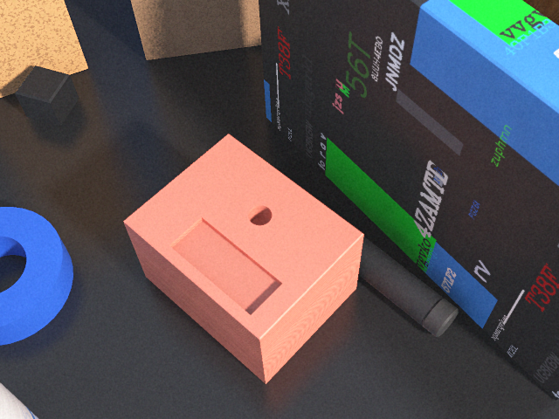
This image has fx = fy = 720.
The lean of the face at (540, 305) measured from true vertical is 0°.
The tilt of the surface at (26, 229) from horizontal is 0°.
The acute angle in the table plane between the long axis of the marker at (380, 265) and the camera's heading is 43°.
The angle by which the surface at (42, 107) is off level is 90°.
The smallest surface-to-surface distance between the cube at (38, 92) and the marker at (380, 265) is 15 centimeters.
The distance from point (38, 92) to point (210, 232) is 15 centimeters.
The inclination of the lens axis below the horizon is 58°.
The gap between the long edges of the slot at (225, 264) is 2 centimeters.
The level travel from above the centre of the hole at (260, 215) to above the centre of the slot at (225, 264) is 3 centimeters.
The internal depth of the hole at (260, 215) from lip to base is 1 centimeter.
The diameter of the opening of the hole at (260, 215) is 1 centimeter.
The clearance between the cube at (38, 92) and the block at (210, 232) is 11 centimeters.
